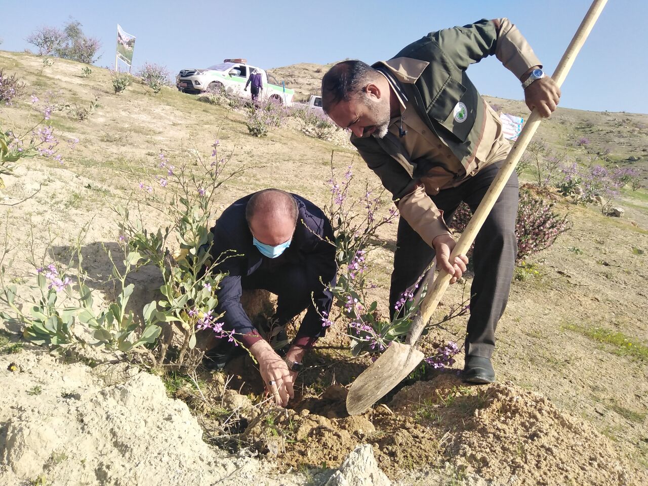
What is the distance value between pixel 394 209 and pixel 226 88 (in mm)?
14017

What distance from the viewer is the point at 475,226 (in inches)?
87.8

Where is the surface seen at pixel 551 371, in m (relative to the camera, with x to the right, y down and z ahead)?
(1.36, 0.77, 2.81)

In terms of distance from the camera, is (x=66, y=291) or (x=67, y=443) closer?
(x=67, y=443)

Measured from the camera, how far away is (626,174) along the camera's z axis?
12.9 meters

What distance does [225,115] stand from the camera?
11055 millimetres

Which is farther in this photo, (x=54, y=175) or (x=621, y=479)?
(x=54, y=175)

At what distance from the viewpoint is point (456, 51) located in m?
2.39

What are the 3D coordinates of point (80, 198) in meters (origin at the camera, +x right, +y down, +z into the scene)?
(-1.85, -0.34, 3.58)

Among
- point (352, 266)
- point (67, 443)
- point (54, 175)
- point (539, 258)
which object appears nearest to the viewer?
point (67, 443)

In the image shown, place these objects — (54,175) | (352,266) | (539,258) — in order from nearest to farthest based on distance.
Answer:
(352,266) → (54,175) → (539,258)

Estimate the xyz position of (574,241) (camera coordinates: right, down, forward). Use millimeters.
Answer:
(3215, -16, 6047)

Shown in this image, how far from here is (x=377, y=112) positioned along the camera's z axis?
88.5 inches

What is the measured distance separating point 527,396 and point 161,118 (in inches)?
349

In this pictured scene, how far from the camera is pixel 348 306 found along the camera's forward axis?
2.60 m

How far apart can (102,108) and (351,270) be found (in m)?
8.37

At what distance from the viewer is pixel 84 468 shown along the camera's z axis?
1.64 m

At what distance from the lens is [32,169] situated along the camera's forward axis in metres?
3.71

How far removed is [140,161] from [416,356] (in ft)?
16.2

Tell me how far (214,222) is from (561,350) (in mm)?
2893

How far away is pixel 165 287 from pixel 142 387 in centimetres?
53

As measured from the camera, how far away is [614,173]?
1258 cm

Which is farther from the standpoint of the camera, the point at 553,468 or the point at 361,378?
the point at 361,378
